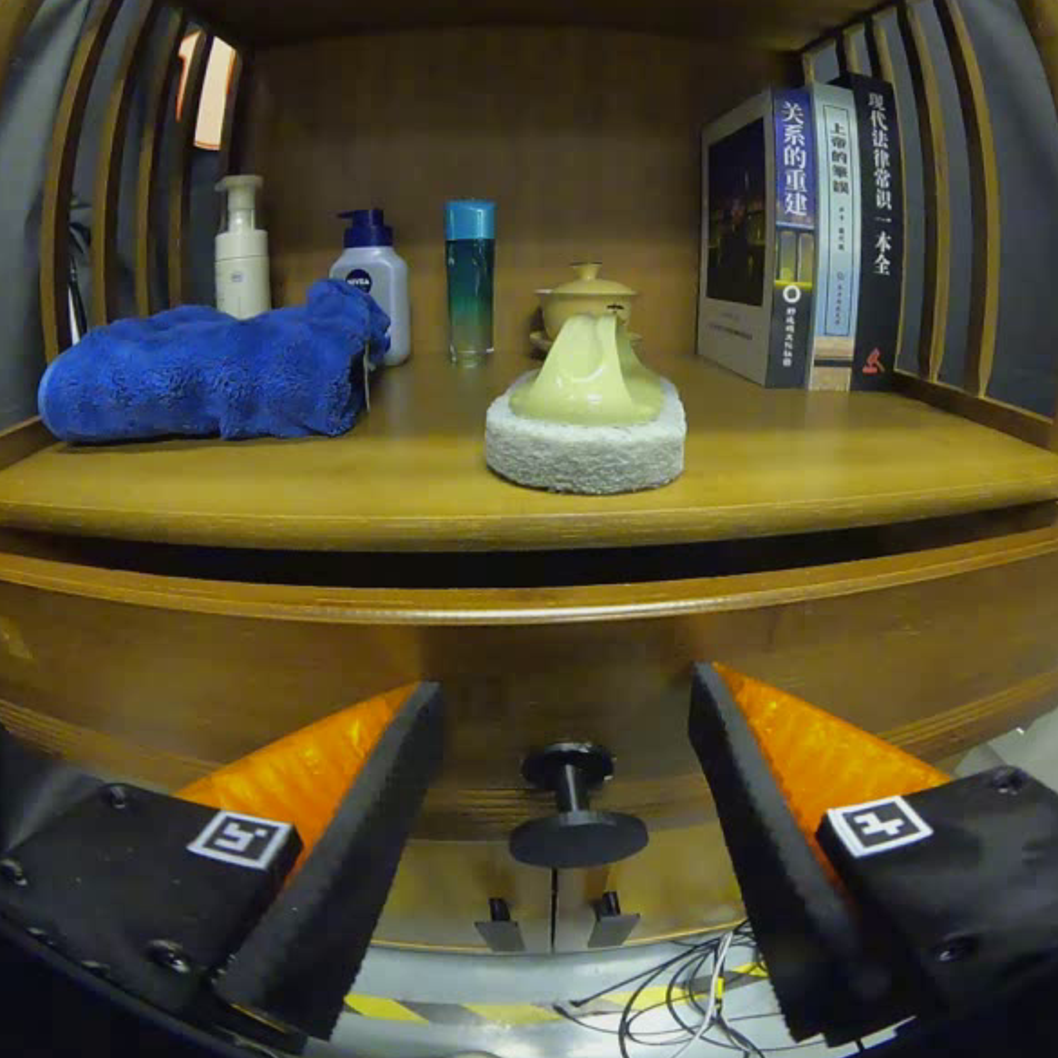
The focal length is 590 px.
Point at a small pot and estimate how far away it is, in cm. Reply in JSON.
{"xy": [588, 293], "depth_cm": 42.6}
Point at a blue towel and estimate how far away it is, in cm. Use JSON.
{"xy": [187, 369], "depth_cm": 22.5}
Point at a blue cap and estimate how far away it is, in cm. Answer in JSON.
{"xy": [467, 212], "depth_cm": 40.6}
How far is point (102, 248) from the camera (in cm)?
26.2
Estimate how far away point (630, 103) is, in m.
0.46
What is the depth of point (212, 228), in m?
0.40
